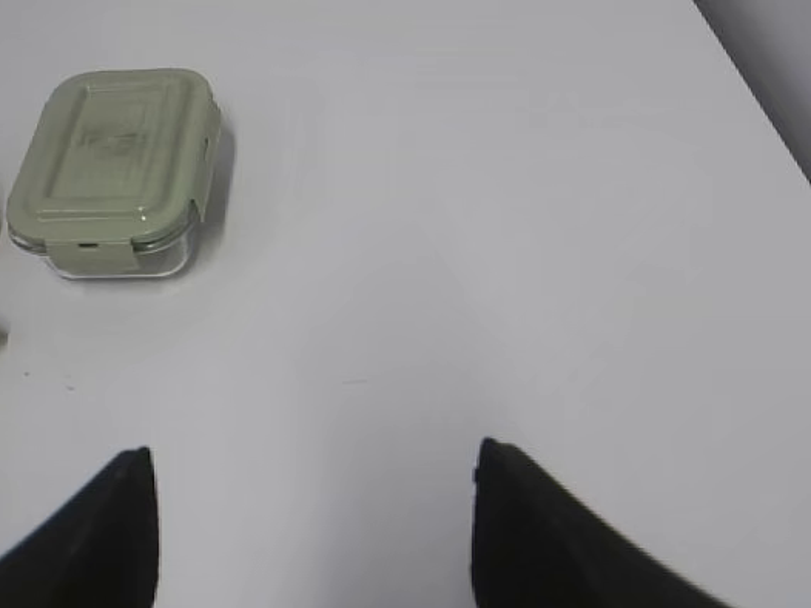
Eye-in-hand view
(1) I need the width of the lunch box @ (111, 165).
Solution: 107 mm
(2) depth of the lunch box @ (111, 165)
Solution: 418 mm
